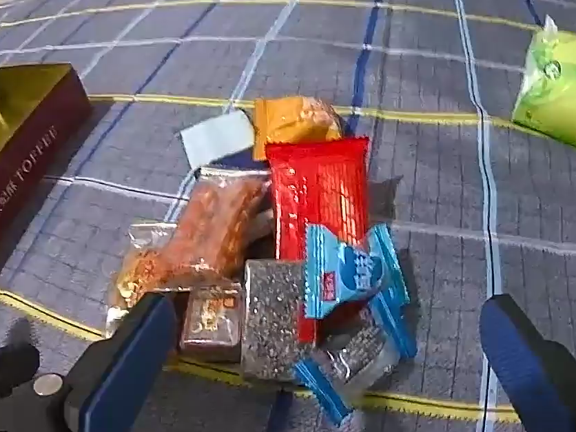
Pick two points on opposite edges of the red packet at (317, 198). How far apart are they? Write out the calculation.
Actual size ≈ 5.2 cm
Opposite edges: (275, 202), (366, 195)
Size in pixels = √((366 - 275)² + (202 - 195)²) = 91 px
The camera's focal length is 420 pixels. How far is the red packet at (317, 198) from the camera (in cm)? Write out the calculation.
Depth = focal length × actual size / size in pixels = 420 × 5.2 / 91 = 24.0 cm
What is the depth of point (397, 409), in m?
0.183
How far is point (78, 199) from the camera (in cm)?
28.1
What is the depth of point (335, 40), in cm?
42.8
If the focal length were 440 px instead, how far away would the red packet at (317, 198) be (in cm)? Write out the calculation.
Depth = focal length × actual size / size in pixels = 440 × 5.2 / 91 = 25.1 cm
